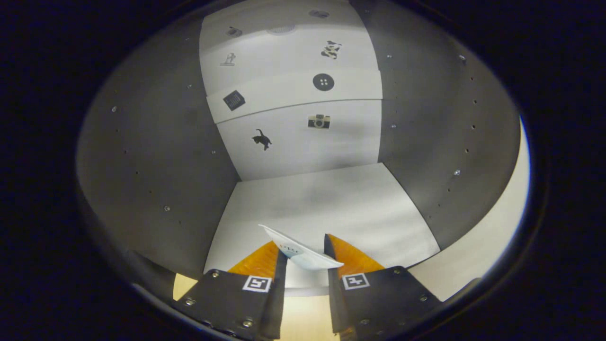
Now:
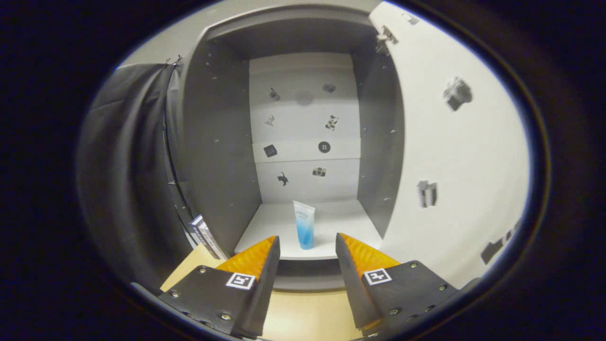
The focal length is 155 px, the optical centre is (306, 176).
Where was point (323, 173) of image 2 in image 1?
[325, 123]
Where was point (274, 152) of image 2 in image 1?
[241, 101]
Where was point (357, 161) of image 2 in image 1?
[377, 104]
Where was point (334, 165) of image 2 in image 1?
[342, 110]
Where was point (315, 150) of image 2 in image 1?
[308, 88]
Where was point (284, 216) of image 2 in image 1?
[275, 199]
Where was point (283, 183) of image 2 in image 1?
[263, 145]
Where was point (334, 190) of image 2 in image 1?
[344, 149]
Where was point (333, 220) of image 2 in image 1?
[350, 200]
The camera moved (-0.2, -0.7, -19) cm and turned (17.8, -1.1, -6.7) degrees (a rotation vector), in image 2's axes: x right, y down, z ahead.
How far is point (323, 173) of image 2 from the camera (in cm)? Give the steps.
Match in image 1: (325, 123)
Lens distortion: too large to triangulate
Depth ≈ 50.1 cm
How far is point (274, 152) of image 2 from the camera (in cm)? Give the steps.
Match in image 1: (241, 101)
Lens distortion: too large to triangulate
Depth ≈ 48.2 cm
